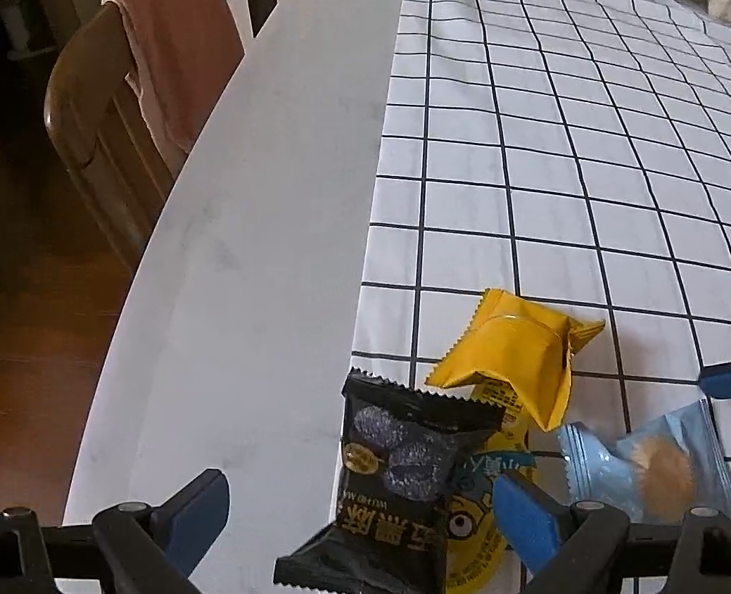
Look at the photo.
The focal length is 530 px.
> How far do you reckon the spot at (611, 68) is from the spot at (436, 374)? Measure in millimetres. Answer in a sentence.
A string stretched from the spot at (611, 68) to the spot at (436, 374) would measure 350 millimetres.
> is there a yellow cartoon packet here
Yes
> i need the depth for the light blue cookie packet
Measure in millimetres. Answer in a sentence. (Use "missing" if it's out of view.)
Judging by eye, the light blue cookie packet is 171 millimetres from the camera.
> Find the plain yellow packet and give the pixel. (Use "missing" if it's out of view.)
(516, 355)
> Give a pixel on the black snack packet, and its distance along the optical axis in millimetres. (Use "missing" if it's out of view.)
(395, 488), 151 millimetres
